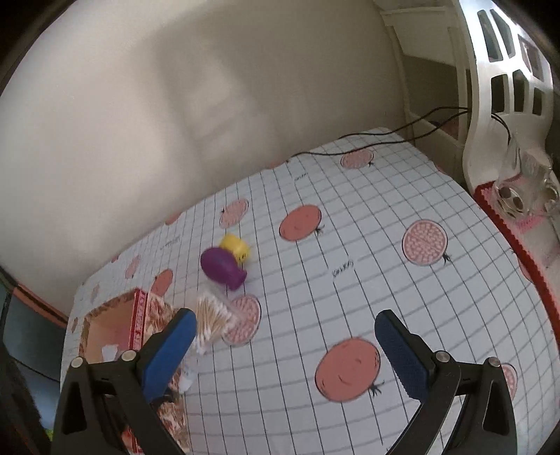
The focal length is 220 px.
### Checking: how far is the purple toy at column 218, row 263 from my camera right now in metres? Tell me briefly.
0.268 m.

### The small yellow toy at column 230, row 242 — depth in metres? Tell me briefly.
Estimated at 0.289 m.

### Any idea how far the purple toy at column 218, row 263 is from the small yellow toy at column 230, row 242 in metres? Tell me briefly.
Looks like 0.036 m.

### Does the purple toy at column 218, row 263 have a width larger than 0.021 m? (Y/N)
Y

